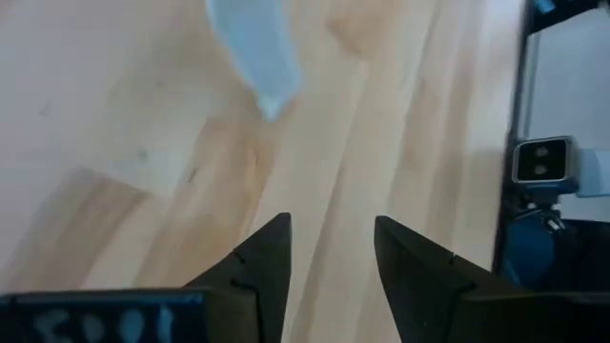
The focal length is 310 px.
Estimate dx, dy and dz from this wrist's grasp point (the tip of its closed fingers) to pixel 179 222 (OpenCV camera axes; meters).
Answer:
(-0.072, 0.004, 0.039)

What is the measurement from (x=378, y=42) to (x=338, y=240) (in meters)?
0.15

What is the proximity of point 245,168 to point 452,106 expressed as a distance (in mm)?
200

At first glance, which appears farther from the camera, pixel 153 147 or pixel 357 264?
pixel 357 264

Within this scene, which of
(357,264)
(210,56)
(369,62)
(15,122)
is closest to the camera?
(15,122)

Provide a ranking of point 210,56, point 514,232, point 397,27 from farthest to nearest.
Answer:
point 514,232
point 397,27
point 210,56

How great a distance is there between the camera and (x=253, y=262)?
7.0 centimetres

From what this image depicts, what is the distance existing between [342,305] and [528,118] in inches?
11.85

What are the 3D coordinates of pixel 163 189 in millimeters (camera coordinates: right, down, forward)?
(-69, 7, 146)

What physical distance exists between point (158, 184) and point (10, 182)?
52 mm

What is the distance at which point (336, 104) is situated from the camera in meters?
0.20

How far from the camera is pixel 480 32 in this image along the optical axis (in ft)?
1.01

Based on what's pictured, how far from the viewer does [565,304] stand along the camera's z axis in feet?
0.12

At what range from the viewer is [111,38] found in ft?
0.46

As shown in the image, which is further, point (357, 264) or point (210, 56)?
point (357, 264)

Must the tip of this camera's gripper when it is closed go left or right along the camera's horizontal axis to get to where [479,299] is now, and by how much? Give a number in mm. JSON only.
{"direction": "right", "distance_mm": 20}

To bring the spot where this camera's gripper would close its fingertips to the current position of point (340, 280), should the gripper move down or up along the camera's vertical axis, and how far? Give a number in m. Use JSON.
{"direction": "down", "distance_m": 0.047}

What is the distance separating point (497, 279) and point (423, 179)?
185 mm

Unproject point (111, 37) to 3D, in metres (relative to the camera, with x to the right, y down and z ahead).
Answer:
(-0.090, -0.063, 0.141)

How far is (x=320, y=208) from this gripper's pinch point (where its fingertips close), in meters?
0.08

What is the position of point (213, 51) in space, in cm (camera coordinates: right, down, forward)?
(-5.1, -6.6, 16.5)

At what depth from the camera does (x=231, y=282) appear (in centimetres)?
6.2

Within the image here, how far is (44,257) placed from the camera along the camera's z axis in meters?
0.12

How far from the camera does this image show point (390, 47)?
0.777 ft

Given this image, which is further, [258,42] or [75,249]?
[258,42]

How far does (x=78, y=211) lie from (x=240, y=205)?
7.1 cm

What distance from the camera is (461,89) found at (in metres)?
0.28
